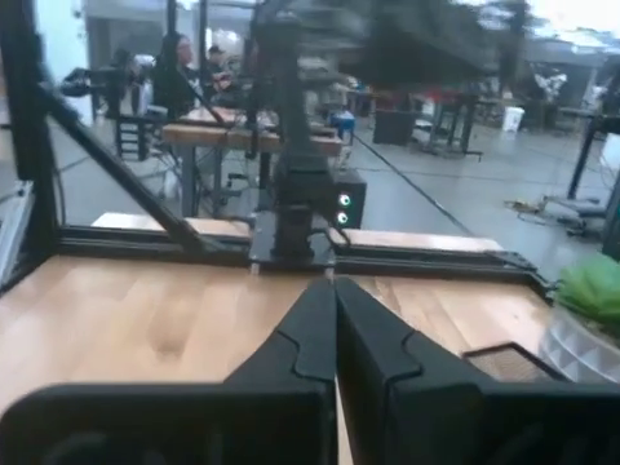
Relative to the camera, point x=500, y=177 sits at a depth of 174.7 in.
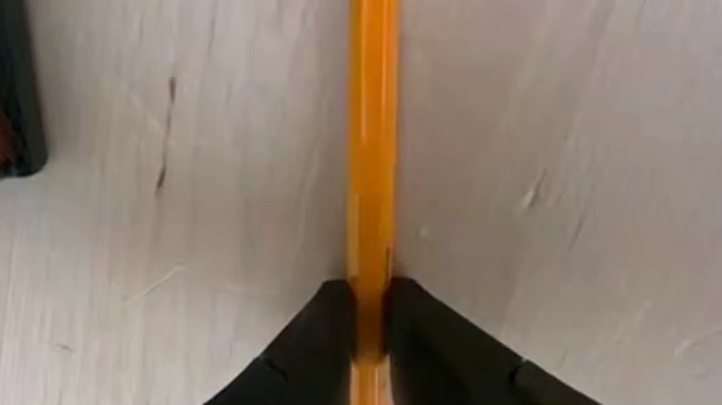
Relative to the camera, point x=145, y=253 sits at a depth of 3.7 in.
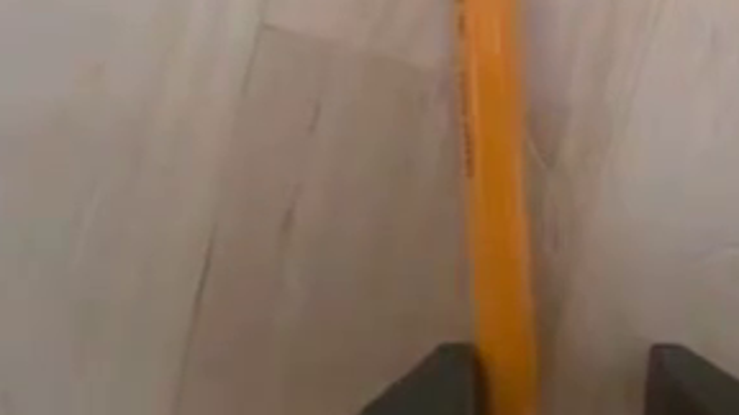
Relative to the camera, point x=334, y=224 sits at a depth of 3.7 in.
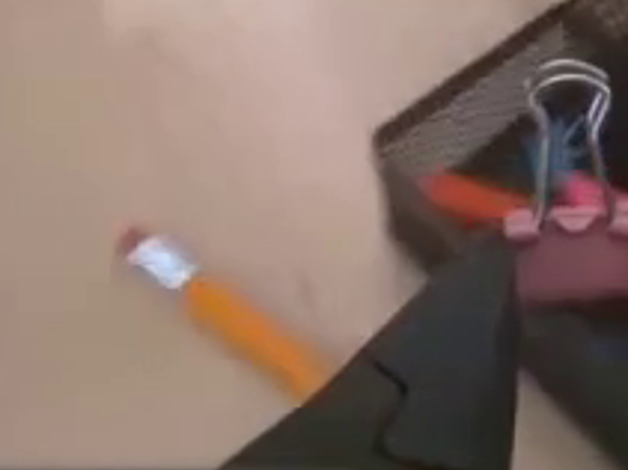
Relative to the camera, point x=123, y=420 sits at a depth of 8.0 in.
